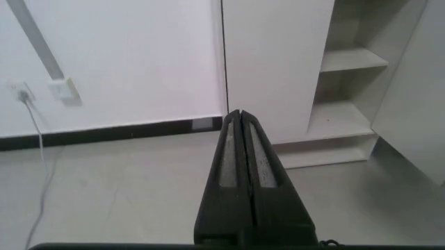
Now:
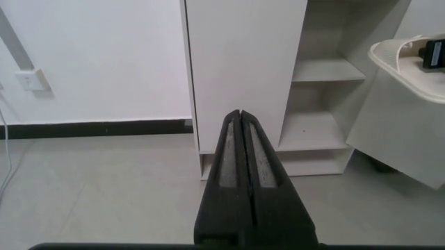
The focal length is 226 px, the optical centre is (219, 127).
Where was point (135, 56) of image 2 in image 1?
[160, 59]
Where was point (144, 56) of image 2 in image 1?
[168, 58]
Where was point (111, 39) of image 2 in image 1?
[137, 44]
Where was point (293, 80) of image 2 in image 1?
[321, 71]
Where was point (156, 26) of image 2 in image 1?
[180, 28]
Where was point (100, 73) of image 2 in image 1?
[126, 77]
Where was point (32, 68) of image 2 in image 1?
[62, 78]
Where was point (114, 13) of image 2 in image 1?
[140, 19]
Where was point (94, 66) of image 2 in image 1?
[121, 71]
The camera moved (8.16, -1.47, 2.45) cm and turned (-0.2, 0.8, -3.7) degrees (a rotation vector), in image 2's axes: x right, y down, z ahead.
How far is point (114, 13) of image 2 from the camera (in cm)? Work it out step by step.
Match in image 1: (140, 19)
Lens distortion: small
Corrected for the turn = (140, 19) rotated by (0.2, -0.8, 3.7) degrees = (144, 12)
Parallax in x = 144 - 114 = 30 px
Pixels from centre = 144 - 219 = -75 px
Depth = (focal length * move right - pixels from centre * move ahead) / parallax = (226 * 8.16 - (-75) * 2.45) / 30 = (1844.16 - (-183.75)) / 30 = 2027.91 / 30 = 67.6 cm
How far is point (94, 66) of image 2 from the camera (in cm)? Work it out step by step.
Match in image 1: (121, 71)
Lens distortion: small
Corrected for the turn = (121, 71) rotated by (0.2, -0.8, 3.7) degrees = (121, 63)
Parallax in x = 121 - 94 = 27 px
Pixels from centre = 121 - 219 = -98 px
Depth = (focal length * move right - pixels from centre * move ahead) / parallax = (226 * 8.16 - (-98) * 2.45) / 27 = (1844.16 - (-240.1)) / 27 = 2084.26 / 27 = 77.2 cm
